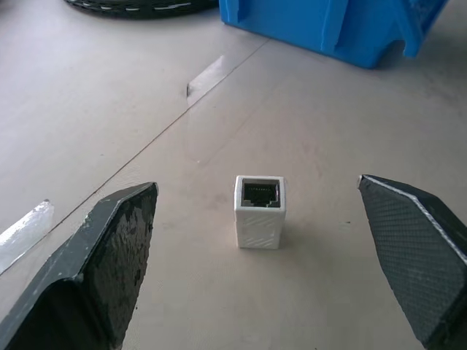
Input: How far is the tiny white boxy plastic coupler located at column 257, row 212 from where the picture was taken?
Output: About 11.7 cm.
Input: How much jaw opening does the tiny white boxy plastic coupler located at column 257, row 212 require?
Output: About 2.0 cm.
